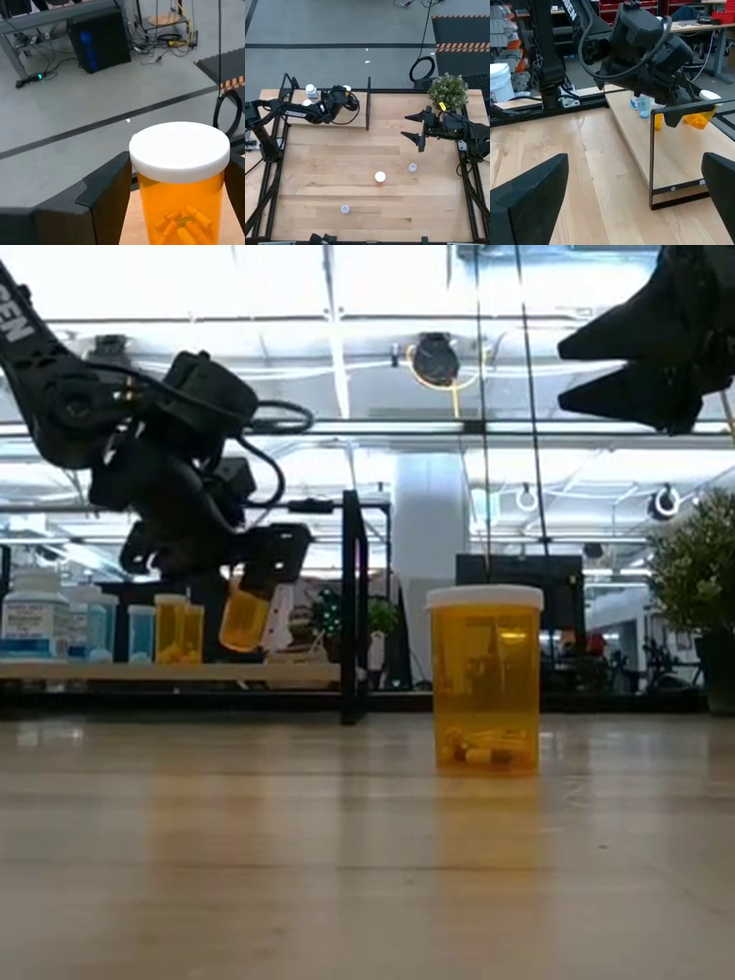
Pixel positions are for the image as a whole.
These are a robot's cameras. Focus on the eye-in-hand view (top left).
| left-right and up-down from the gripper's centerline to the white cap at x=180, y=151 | Right 0.001m, up 0.013m |
